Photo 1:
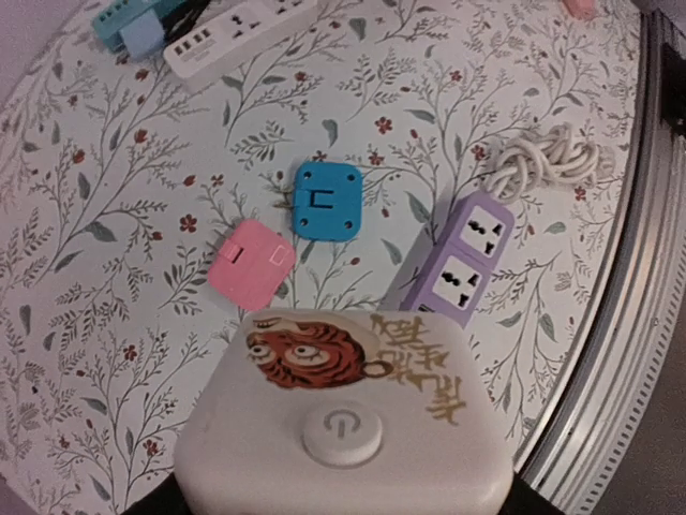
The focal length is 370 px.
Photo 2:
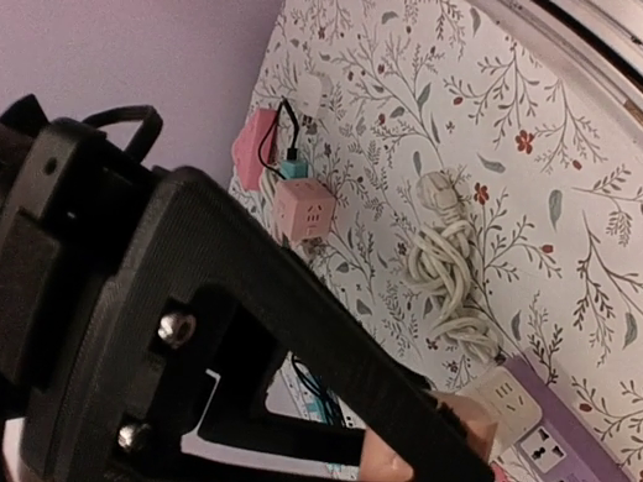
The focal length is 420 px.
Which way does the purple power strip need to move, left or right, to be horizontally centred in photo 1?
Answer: Left.
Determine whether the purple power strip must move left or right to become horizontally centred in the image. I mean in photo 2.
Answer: Left.
